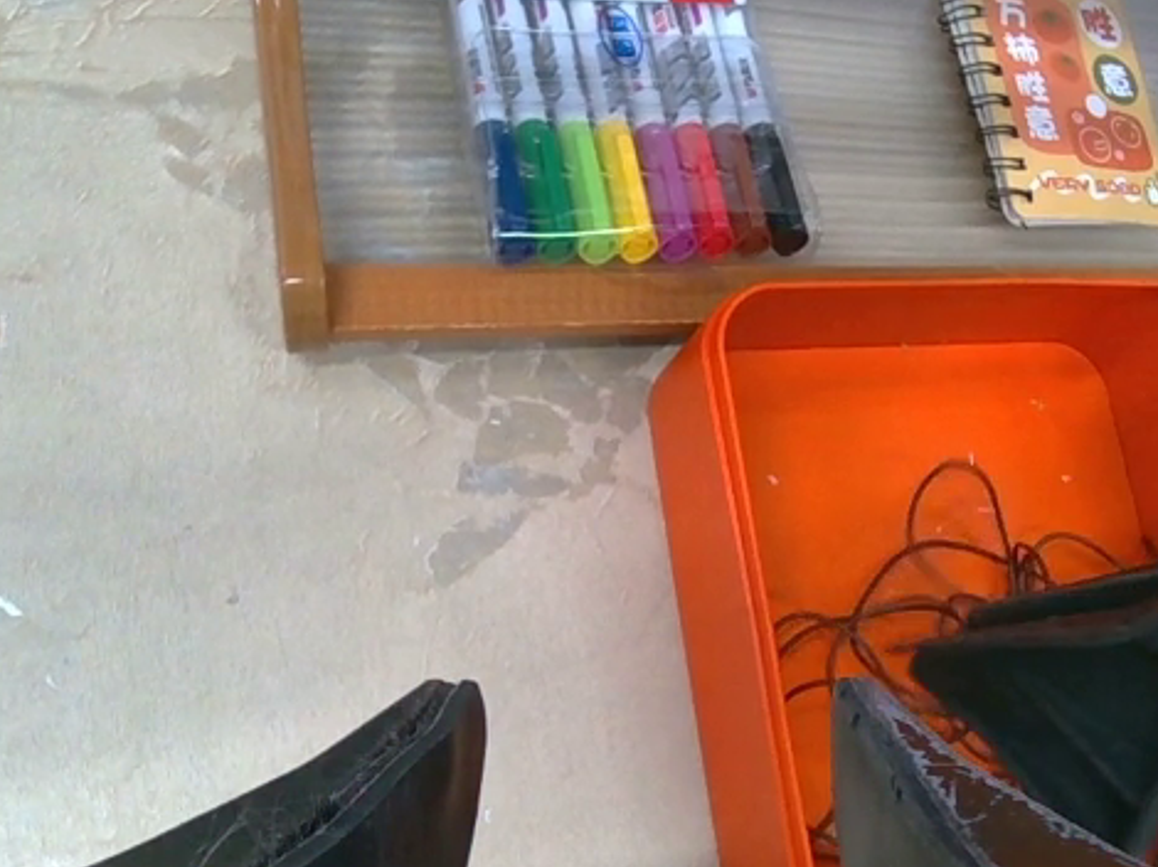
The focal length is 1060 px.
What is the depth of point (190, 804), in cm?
27.0
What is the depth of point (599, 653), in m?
0.316
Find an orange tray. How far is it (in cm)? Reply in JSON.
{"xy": [848, 380], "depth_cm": 36.4}
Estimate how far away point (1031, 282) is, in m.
0.330
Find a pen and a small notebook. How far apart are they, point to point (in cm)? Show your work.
Pen: at (602, 72), depth ≈ 32.2 cm
Small notebook: at (1036, 28), depth ≈ 39.7 cm
Difference across the image ≈ 16.4 cm
Depth difference = 39.7 - 32.2 = 7.5 cm
Distance = sqrt(difference across the image^2 + depth difference^2) = sqrt(16.4^2 + 7.5^2) = 18.0 cm
